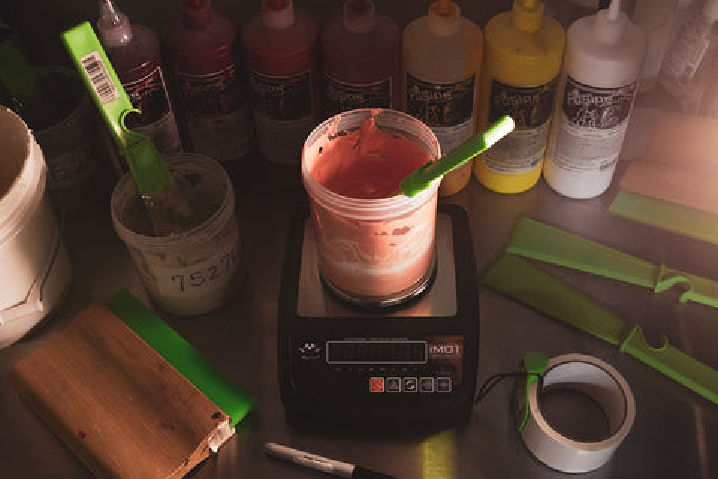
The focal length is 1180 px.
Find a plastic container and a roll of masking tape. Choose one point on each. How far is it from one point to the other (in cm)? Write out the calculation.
Plastic container: at (373, 226), depth ≈ 109.2 cm
Roll of masking tape: at (593, 388), depth ≈ 119.8 cm
Difference in the image plane ≈ 27.6 cm
Depth difference = 119.8 - 109.2 = 10.6 cm
Straight-line distance = sqrt(difference in the image plane^2 + depth difference^2) = sqrt(27.6^2 + 10.6^2) = 29.6 cm
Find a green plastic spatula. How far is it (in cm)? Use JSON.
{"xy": [124, 138], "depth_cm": 118.6}
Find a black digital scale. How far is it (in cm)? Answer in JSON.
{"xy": [380, 340], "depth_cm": 117.4}
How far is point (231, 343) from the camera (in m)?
1.289
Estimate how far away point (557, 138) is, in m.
1.335
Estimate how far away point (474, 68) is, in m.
1.267
